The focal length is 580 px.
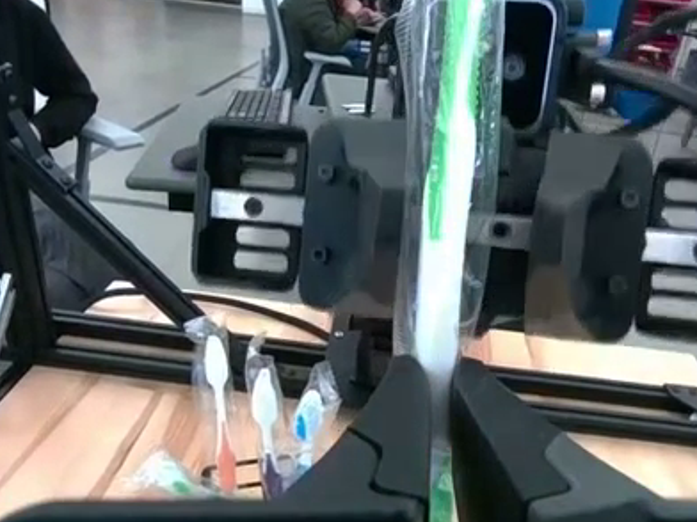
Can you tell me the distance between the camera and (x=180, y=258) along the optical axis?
245.9 centimetres

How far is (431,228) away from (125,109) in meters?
3.852

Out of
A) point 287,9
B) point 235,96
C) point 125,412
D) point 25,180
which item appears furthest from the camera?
point 287,9

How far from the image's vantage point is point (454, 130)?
0.316 feet

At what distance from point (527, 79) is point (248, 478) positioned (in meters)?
0.311

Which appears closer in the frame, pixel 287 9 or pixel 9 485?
pixel 9 485

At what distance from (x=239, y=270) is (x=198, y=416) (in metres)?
0.399

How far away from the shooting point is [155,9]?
5.401 meters

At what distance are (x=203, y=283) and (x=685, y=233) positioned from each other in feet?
0.524

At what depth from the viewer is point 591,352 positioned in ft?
2.342

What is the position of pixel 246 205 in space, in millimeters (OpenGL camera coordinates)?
(-34, 19, -198)

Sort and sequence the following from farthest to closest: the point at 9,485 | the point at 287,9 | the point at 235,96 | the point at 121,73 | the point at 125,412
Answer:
the point at 121,73 > the point at 287,9 > the point at 235,96 > the point at 125,412 > the point at 9,485

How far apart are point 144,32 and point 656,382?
5277 mm

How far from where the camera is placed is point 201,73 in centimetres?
424.9

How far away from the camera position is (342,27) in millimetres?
2907

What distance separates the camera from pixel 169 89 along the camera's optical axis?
12.853 ft

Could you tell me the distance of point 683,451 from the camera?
568 mm

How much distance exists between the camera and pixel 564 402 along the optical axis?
1.988 ft

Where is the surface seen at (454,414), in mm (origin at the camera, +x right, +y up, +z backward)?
(16, -24, -88)

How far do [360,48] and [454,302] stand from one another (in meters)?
3.145

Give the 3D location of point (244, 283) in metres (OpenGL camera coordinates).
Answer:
(-0.036, -0.008, -0.206)

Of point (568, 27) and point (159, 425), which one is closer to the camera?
point (568, 27)

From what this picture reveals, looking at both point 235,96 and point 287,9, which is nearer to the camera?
point 235,96
